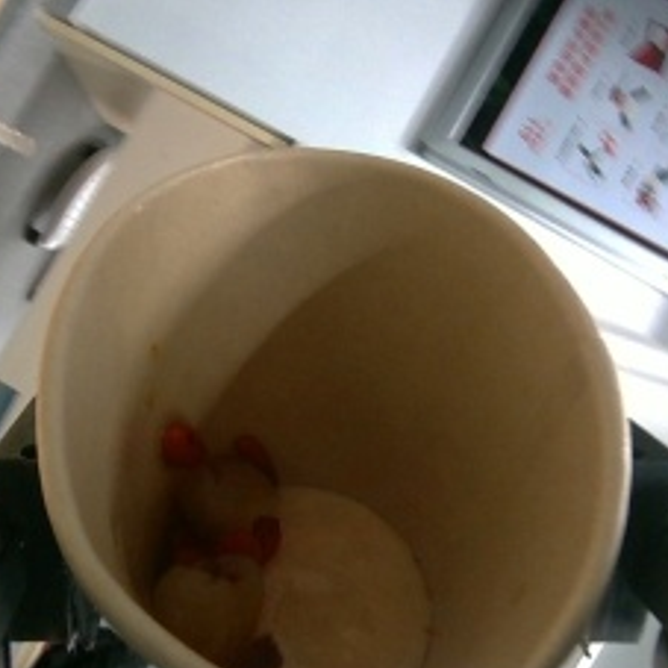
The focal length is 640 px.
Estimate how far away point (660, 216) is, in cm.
138.0
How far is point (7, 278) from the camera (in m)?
1.98
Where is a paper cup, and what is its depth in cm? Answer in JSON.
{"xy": [334, 425], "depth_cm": 13.9}
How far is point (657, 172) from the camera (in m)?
1.38
